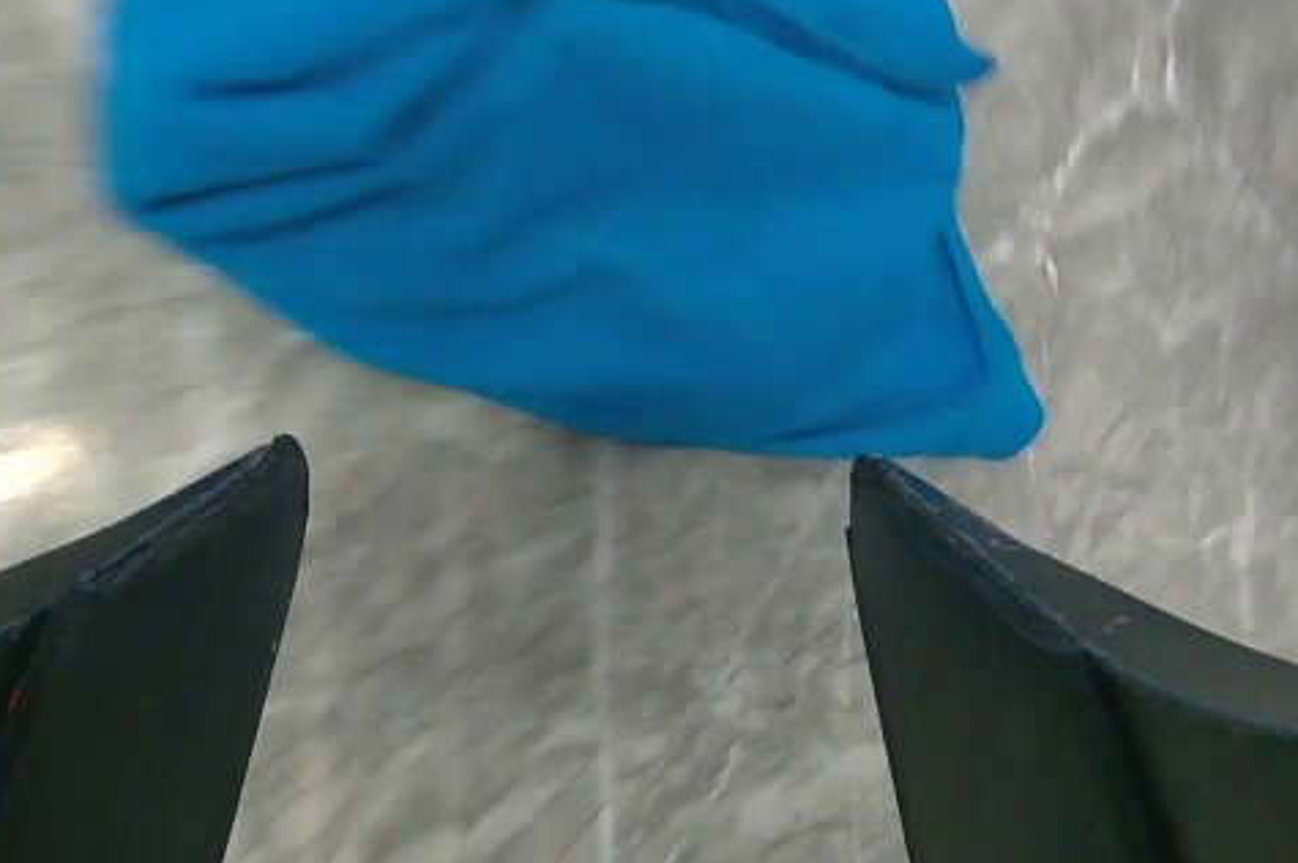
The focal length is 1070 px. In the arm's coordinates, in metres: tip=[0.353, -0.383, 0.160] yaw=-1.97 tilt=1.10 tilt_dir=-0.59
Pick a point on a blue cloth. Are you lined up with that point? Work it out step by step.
Blue cloth: at (520, 66)
Spot straight below the gripper: (409, 505)
Gap right in the image ≈ 0.010 m
Gap up in the image ≈ 0.097 m
Image right, in the arm's axes = (cos(yaw), sin(yaw)) = (cos(-1.97), sin(-1.97)) = (-0.389, -0.921)
Image up, in the arm's axes = (-sin(yaw), cos(yaw)) = (0.921, -0.389)
Move = gap right · image right + gap up · image up = 0.010 · (-0.389, -0.921) + 0.097 · (0.921, -0.389) = (0.085, -0.047) m
Target = tip + move = (0.353, -0.383) + (0.085, -0.047) = (0.438, -0.430) m
Distance to move = √(0.085² + (-0.047)²) = 0.097 m
Lined up (within 0.02 m)? 0.097 ≥ 0.02, so no
